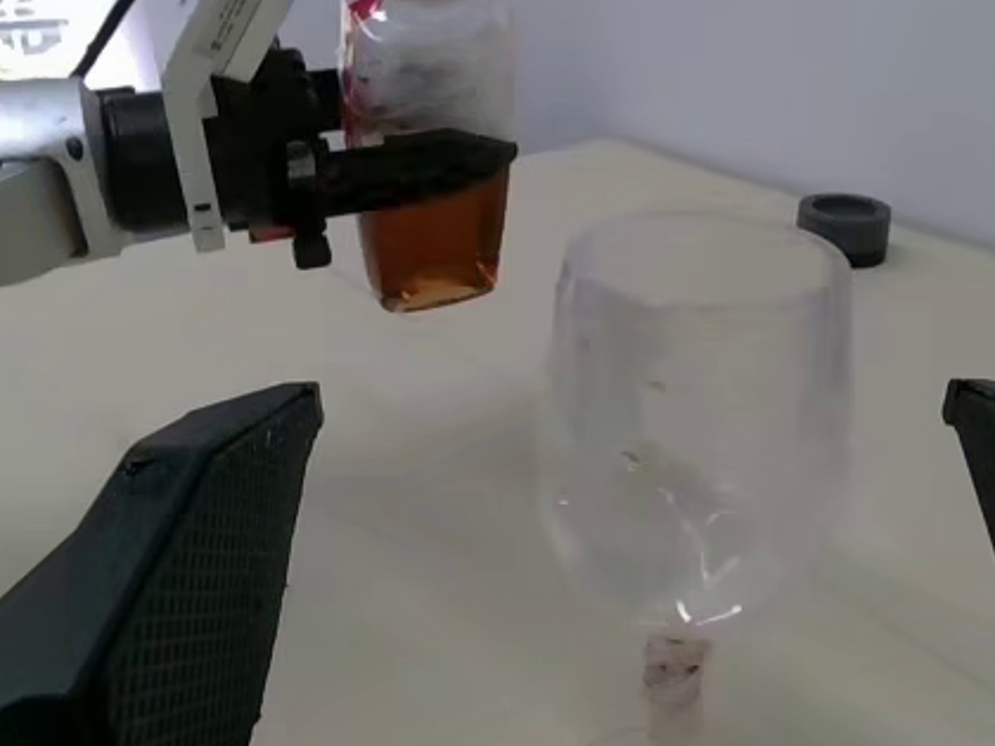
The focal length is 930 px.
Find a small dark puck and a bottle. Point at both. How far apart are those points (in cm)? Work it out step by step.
Small dark puck: pixel (849, 219), depth ≈ 59.2 cm
Bottle: pixel (427, 62), depth ≈ 29.5 cm
Gap across the image ≈ 23.3 cm
Depth gap = 59.2 - 29.5 = 29.7 cm
Distance = √(gap across the image² + depth gap²) = √(23.3² + 29.7²) = 37.7 cm
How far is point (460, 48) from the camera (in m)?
0.297
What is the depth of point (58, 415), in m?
0.442
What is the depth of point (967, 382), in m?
0.101
